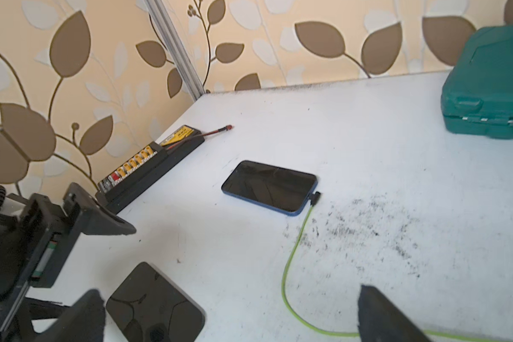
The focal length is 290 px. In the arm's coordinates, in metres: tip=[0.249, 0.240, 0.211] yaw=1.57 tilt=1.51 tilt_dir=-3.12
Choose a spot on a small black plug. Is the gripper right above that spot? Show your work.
Small black plug: pixel (313, 197)
Where the gripper would land: below the picture
Error right in the picture ≈ 0.038 m
Error up in the picture ≈ 0.244 m
Picture right, in the arm's axes = (cos(yaw), sin(yaw)) = (cos(1.57), sin(1.57)) = (0.001, 1.000)
Picture up, in the arm's axes = (-sin(yaw), cos(yaw)) = (-1.000, 0.001)
Move = error right × picture right + error up × picture up = 0.038 × (0.001, 1.000) + 0.244 × (-1.000, 0.001) = (-0.244, 0.038) m
New position = tip + move = (0.249, 0.240) + (-0.244, 0.038) = (0.005, 0.278) m
Length of the move = √((-0.244)² + 0.038²) = 0.247 m
Lined up (within 0.02 m)? 0.247 ≥ 0.02, so no
